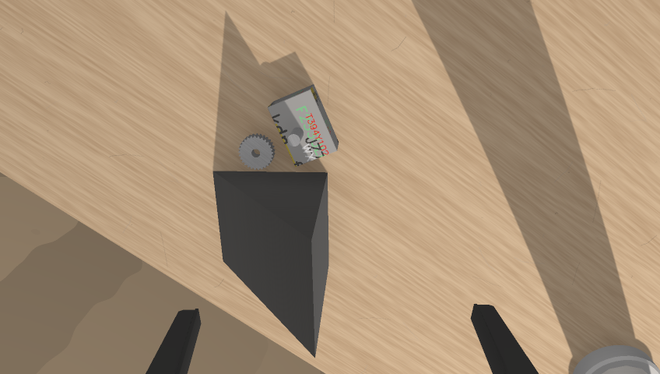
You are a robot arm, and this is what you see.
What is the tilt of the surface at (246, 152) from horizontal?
0 deg
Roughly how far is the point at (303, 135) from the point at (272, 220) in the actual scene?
8.8 cm
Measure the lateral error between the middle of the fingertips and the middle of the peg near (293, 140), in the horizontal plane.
5.6 cm
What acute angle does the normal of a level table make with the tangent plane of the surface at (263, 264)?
39 deg
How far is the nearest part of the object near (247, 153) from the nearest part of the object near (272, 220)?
0.5 cm
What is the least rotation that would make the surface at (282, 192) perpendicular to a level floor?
0 deg
